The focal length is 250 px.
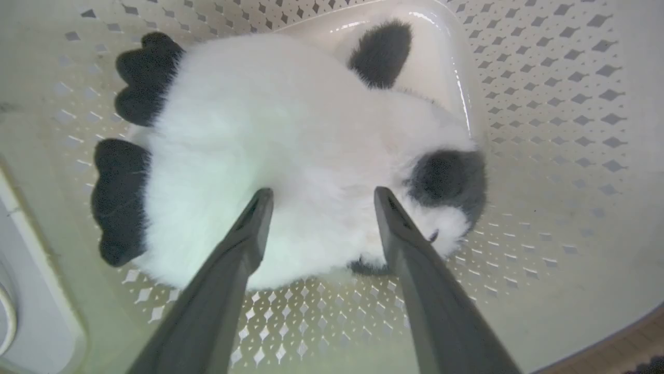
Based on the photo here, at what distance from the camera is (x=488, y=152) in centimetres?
20.3

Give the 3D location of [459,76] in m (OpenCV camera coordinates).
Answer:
(0.110, -0.104, 0.217)

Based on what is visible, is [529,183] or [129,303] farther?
[529,183]

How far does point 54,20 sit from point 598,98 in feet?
0.95

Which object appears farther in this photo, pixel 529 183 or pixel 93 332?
pixel 529 183

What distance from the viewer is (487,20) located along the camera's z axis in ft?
0.59

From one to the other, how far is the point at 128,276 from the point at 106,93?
0.376 ft

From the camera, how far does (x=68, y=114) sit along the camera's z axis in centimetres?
13.4

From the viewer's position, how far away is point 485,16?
0.18 meters

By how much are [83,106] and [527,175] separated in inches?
10.90

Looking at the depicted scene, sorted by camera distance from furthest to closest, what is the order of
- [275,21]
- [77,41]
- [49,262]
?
[275,21] → [77,41] → [49,262]

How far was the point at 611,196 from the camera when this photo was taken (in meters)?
0.12

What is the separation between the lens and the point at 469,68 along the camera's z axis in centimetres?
20.8

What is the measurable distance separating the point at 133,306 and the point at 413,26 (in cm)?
28.4

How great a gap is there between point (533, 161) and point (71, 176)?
27.3 cm

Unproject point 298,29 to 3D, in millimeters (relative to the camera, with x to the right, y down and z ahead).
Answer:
(-28, -142, 213)

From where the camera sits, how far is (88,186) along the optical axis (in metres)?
0.14

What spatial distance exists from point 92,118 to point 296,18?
16.4cm

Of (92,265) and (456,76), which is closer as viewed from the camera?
(92,265)

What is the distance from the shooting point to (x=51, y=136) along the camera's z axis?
125 millimetres

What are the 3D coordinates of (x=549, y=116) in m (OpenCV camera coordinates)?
(0.136, -0.050, 0.155)

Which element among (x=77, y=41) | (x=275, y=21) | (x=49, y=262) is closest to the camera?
(x=49, y=262)

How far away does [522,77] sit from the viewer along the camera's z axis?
0.550 feet
